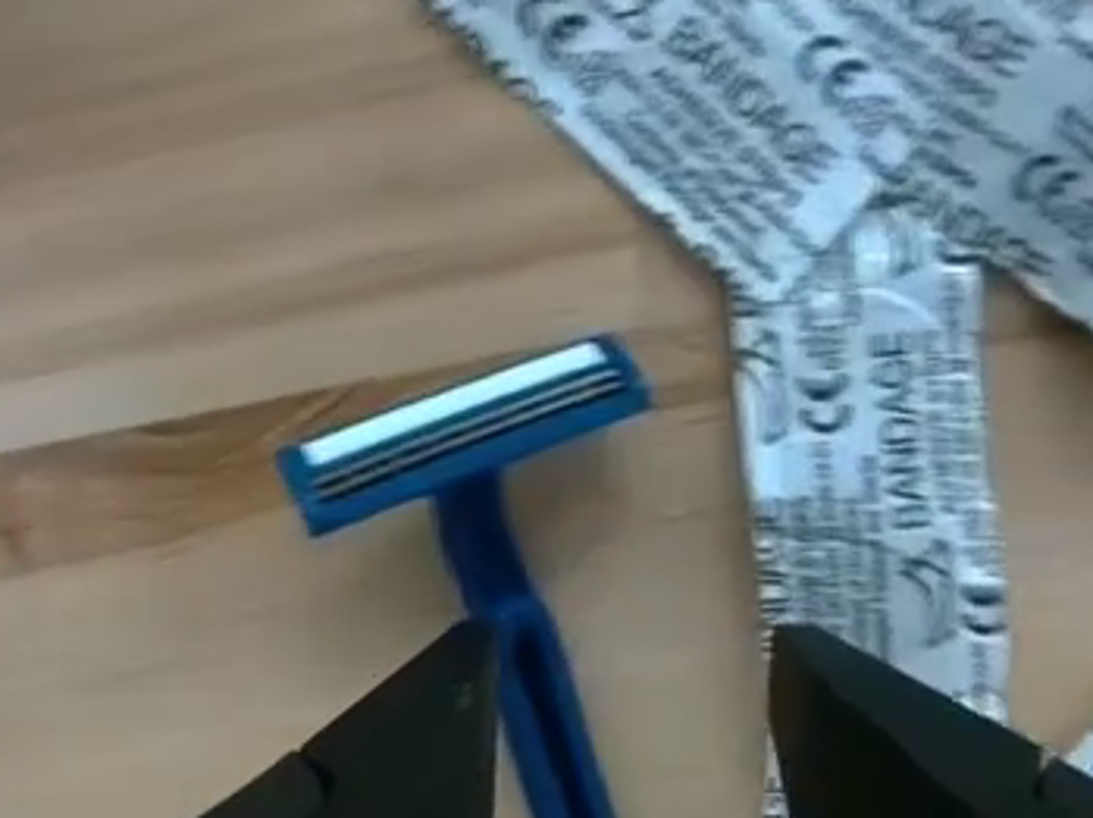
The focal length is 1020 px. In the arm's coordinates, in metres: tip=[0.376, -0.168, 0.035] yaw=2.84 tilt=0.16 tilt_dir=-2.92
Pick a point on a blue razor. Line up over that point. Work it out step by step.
Blue razor: at (499, 556)
Spot straight below the gripper: (591, 607)
Error right in the picture ≈ -0.012 m
Error up in the picture ≈ 0.008 m
Picture right, in the arm's axes = (cos(yaw), sin(yaw)) = (cos(2.84), sin(2.84)) = (-0.955, 0.297)
Picture up, in the arm's axes = (-sin(yaw), cos(yaw)) = (-0.297, -0.955)
Move = error right × picture right + error up × picture up = -0.012 × (-0.955, 0.297) + 0.008 × (-0.297, -0.955) = (0.009, -0.011) m
Target = tip + move = (0.376, -0.168) + (0.009, -0.011) = (0.385, -0.179) m
Length of the move = √(0.009² + (-0.011)²) = 0.014 m
Lined up before moving (within 0.02 m)? 0.014 < 0.02, so yes
